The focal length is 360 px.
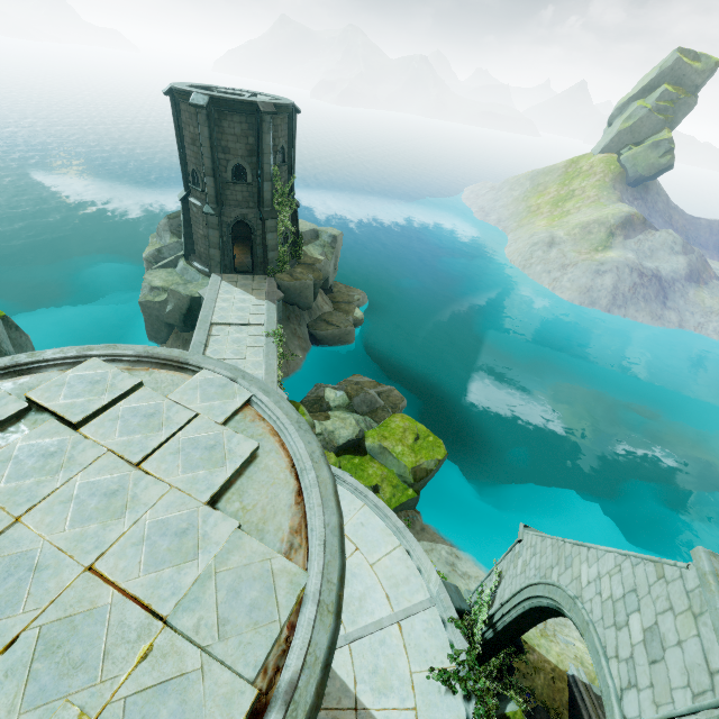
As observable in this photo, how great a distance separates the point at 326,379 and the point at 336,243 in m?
13.0

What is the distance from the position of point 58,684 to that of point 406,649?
9429 mm

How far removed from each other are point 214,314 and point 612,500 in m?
29.1

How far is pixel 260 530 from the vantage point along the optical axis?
363 cm

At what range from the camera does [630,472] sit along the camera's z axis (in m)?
29.5

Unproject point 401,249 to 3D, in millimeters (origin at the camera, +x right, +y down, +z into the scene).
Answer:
(7467, -19414, 63719)

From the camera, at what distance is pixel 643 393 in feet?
115

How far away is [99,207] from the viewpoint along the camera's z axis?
68625 millimetres

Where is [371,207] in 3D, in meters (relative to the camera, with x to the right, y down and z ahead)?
(2.46, -31.73, 74.94)

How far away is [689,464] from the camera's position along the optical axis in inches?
1168

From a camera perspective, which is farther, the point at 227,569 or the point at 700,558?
the point at 700,558

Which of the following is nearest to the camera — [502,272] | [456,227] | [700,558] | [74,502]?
[74,502]

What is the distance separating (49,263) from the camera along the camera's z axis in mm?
40250

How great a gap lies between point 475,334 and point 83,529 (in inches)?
1619

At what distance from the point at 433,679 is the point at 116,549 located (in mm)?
9086

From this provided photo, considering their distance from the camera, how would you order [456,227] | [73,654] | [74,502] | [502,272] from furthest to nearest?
[456,227], [502,272], [74,502], [73,654]

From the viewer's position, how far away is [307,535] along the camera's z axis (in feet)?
12.0

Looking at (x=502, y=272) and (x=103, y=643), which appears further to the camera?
(x=502, y=272)

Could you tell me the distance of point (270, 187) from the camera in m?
22.0

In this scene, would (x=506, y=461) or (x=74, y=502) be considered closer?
(x=74, y=502)

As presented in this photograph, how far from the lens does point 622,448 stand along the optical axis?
31.0 m

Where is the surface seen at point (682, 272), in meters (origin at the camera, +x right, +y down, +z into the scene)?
(37.73, -10.17, 42.00)

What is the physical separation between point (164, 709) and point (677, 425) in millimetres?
42350
